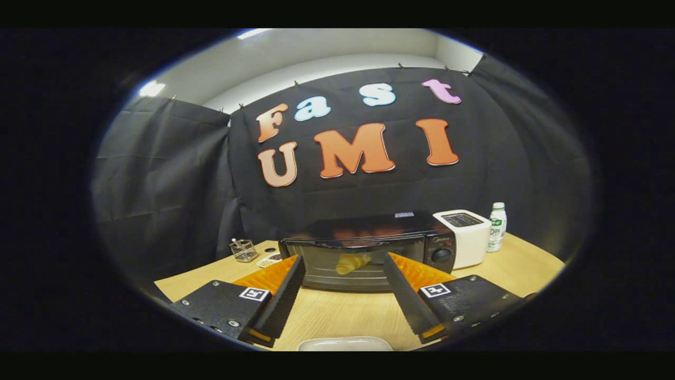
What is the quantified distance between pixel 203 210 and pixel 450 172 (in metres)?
1.49

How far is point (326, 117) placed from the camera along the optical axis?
80.7cm

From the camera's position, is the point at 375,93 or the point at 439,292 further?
the point at 375,93

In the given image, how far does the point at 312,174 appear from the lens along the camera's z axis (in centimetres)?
85.8

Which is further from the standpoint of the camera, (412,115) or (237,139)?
(237,139)

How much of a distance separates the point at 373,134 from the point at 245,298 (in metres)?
0.81

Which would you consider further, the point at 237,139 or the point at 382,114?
the point at 237,139

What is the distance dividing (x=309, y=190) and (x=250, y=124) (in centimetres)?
72.7

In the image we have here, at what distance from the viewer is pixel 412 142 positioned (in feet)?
2.31

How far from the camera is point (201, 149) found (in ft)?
2.79

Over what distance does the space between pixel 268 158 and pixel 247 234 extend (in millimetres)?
649

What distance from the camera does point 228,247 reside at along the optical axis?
928 millimetres

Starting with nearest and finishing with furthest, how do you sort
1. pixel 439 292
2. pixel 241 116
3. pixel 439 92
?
pixel 439 292
pixel 439 92
pixel 241 116

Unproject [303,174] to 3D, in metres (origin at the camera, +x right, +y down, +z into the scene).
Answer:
(-0.204, -0.115, 0.873)

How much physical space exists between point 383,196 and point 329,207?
10.62 inches

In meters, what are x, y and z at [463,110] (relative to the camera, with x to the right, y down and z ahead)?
(0.634, -0.499, 0.607)

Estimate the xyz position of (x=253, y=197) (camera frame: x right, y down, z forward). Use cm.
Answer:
(-58.6, 3.2, 101.0)

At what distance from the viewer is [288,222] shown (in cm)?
93.8

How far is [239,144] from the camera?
1014 mm

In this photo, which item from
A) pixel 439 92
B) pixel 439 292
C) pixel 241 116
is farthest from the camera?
pixel 241 116

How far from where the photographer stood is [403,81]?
675 millimetres

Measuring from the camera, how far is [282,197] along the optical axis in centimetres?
93.0

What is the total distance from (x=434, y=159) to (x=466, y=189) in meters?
0.23
